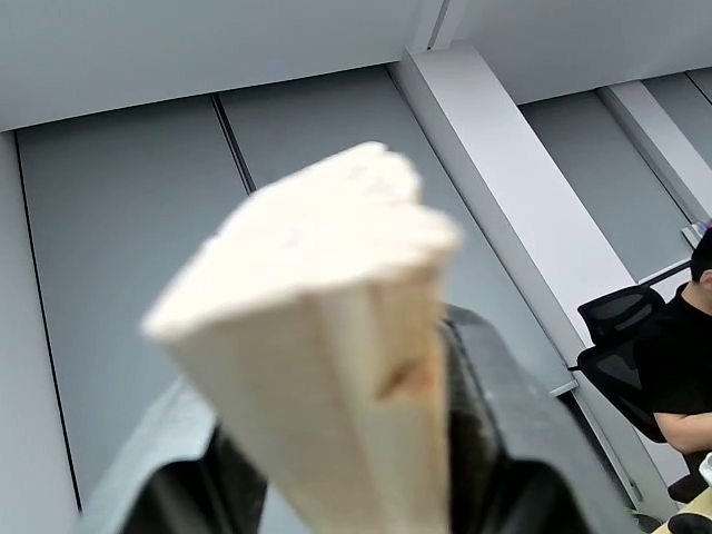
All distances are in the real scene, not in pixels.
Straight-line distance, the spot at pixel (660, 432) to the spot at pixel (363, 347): 129 centimeters.
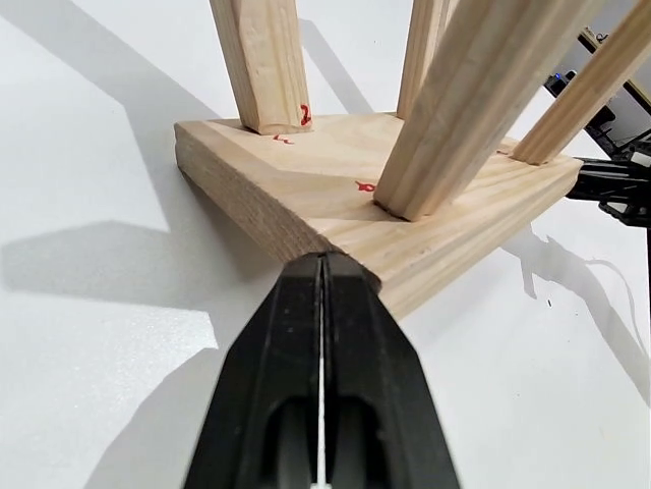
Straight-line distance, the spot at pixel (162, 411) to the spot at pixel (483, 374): 19 centimeters.
